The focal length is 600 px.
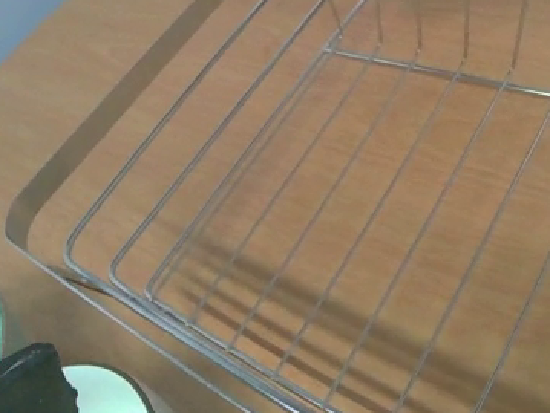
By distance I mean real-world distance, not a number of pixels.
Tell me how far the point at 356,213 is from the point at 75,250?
200 millimetres

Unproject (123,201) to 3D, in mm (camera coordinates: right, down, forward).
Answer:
(-105, -4, 436)

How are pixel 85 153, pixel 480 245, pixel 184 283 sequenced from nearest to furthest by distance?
pixel 480 245
pixel 184 283
pixel 85 153

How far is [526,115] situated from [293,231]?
0.498 ft

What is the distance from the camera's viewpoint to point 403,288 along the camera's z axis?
307mm

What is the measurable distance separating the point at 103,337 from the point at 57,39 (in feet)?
1.192

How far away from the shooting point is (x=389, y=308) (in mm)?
305

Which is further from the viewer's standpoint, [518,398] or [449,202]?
[449,202]

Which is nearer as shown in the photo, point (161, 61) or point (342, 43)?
point (342, 43)

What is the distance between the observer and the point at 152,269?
387 mm

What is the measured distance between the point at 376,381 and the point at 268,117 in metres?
0.205

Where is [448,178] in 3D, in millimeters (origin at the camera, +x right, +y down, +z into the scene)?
(98, -16, 332)

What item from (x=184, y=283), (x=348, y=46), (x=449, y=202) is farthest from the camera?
(x=348, y=46)

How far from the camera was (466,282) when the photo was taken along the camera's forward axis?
29.4 centimetres

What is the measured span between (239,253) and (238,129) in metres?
0.104

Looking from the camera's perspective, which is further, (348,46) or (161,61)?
(161,61)

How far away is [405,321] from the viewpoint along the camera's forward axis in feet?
0.974

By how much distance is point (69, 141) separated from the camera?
50.0 centimetres

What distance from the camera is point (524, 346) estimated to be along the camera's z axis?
266 millimetres

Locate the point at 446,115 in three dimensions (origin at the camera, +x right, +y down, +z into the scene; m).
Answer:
(0.105, -0.056, 0.357)

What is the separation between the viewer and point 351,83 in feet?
1.336

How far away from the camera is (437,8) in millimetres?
414

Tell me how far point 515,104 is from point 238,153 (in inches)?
7.24
